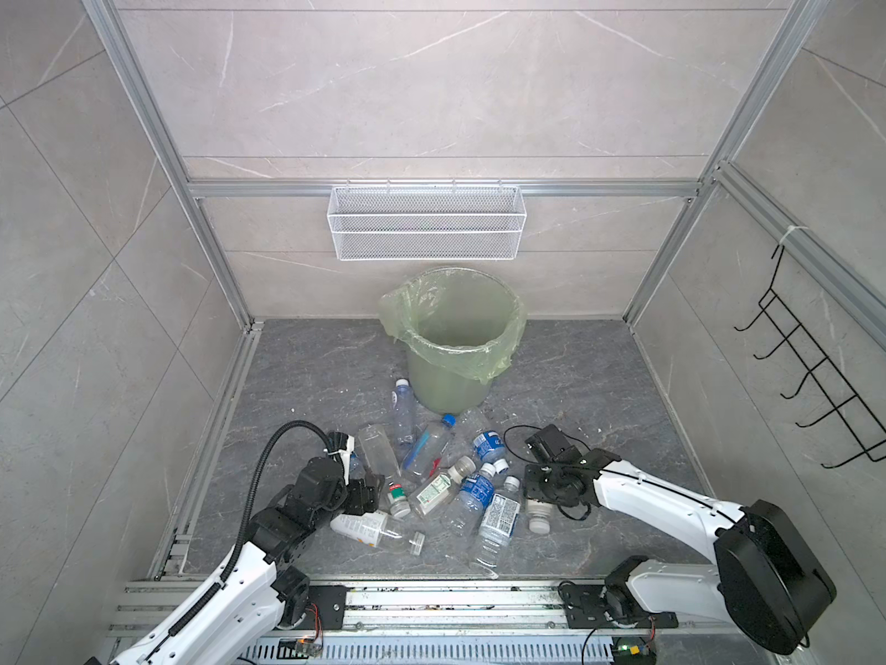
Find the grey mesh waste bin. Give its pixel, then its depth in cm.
(445, 389), 97.1 cm
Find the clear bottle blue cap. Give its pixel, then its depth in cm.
(431, 440), 95.7 cm
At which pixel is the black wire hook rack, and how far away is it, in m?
(789, 331), 0.739 m
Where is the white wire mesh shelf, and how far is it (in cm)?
(423, 228), 95.3 cm
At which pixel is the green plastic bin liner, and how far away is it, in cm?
(458, 316), 101.5 cm
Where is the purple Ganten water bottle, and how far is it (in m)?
(403, 403), 1.028 m
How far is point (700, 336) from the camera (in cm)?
98.3
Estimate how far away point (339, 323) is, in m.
1.226
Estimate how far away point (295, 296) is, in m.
1.196
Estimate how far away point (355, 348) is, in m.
1.165
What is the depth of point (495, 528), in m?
0.785
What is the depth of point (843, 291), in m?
0.623
